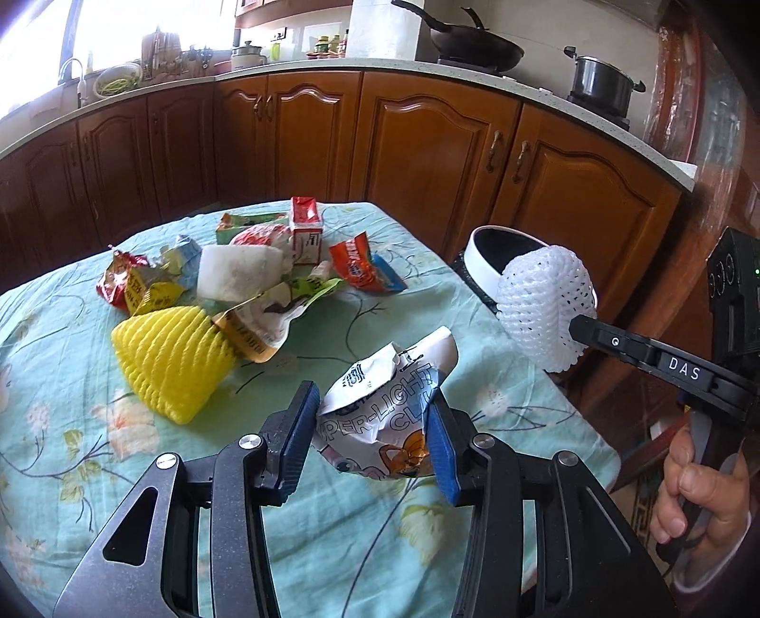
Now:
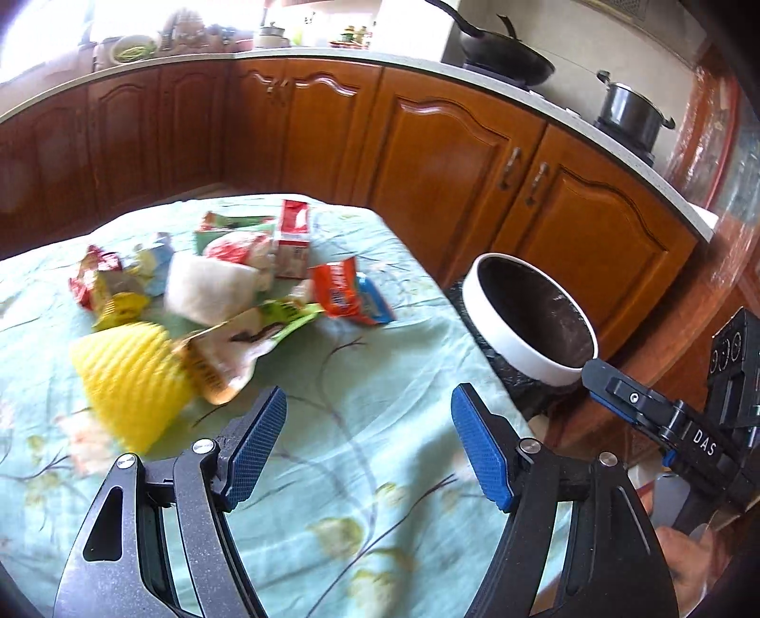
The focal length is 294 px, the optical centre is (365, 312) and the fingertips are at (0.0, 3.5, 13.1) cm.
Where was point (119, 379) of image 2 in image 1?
[166, 349]
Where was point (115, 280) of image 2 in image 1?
[148, 276]
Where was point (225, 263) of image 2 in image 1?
[255, 245]
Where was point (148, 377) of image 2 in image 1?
[194, 346]
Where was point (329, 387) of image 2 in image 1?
[357, 346]
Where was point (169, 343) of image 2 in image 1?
[209, 317]
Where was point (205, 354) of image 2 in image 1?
[244, 322]
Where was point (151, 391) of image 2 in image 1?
[197, 358]
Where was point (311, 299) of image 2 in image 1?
[330, 275]
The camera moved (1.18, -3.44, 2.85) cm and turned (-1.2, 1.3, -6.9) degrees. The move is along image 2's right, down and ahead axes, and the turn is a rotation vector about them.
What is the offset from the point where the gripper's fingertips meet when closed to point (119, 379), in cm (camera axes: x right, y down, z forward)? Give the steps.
Same point in image 1: (166, 349)
Lens distortion: too large to triangulate
Depth by eye ~ 12.1 cm
Right of the camera ~ -14.2 cm
Down from the camera ~ 3.9 cm
Offset = (right, down, depth) - fingertips = (-14.2, 3.9, 12.1) - (0.0, 3.5, 13.1) = (-14.2, 0.4, -1.0) cm
Would the fingertips close on that exact spot? no
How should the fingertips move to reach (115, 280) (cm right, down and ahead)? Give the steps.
Same point in image 1: (148, 276)
Lens distortion: too large to triangulate
Depth by eye ~ 16.9 cm
Right of the camera ~ -19.9 cm
Down from the camera ~ -2.5 cm
Offset = (right, down, depth) - fingertips = (-19.9, -2.5, 16.9) - (0.0, 3.5, 13.1) = (-19.9, -6.0, 3.8) cm
Would the fingertips close on that exact spot? no
